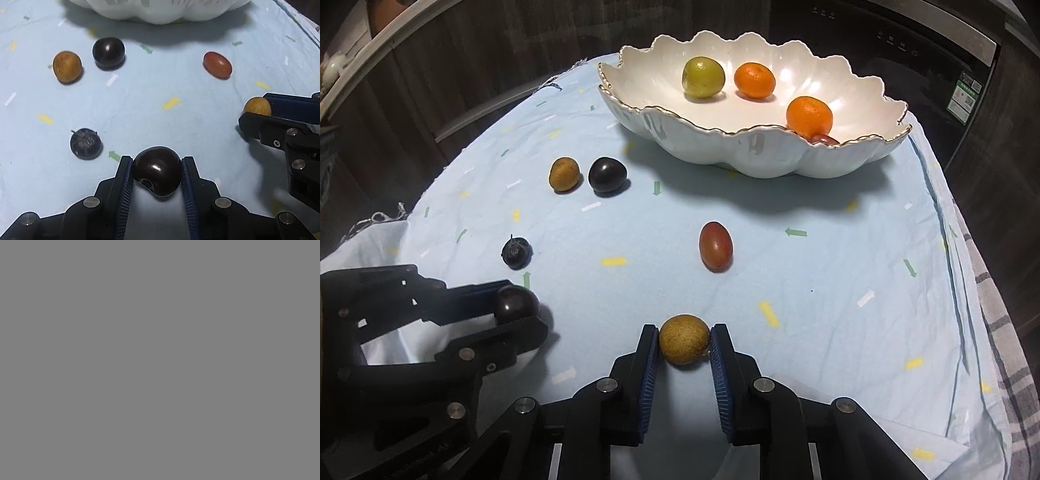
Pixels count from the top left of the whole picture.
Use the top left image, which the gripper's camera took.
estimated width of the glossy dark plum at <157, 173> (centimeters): 2.8
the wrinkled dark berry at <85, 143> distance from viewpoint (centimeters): 13.2
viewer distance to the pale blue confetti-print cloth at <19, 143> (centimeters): 13.7
